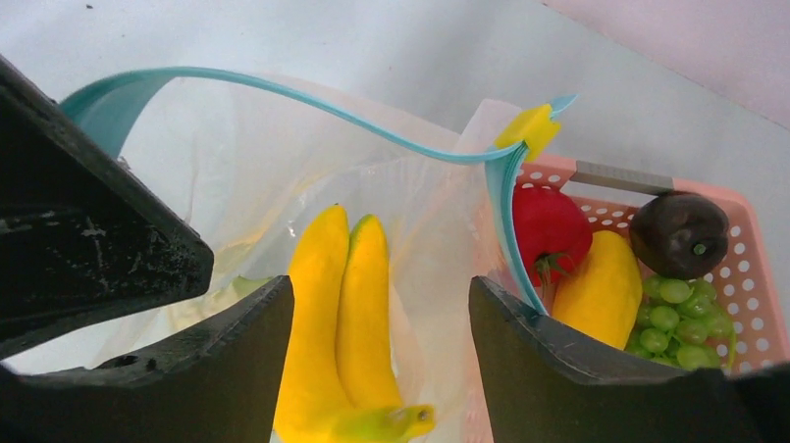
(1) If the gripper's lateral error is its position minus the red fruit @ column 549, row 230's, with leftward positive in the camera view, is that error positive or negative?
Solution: Positive
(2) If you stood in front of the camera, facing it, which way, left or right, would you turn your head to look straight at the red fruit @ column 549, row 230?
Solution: Left
